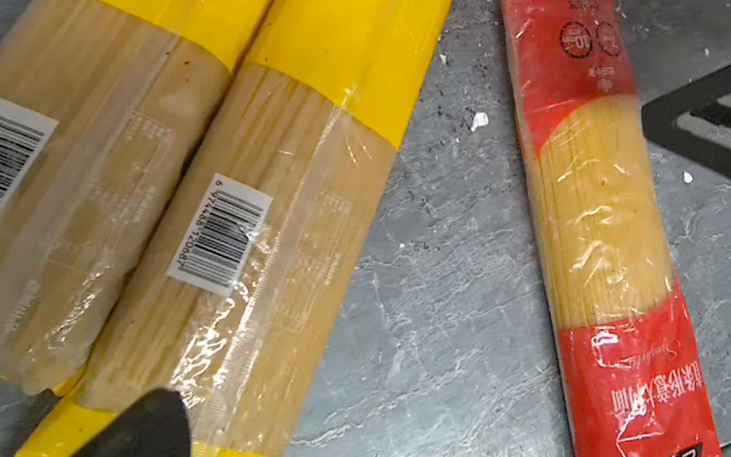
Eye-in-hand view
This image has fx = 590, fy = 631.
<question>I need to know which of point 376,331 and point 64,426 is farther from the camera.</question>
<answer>point 376,331</answer>
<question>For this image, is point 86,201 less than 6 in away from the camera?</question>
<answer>no</answer>
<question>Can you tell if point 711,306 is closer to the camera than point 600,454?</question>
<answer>no</answer>
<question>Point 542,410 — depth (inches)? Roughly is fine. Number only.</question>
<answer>13</answer>
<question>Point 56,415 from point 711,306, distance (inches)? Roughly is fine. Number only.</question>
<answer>14</answer>
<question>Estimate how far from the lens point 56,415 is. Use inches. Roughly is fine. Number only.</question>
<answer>10</answer>
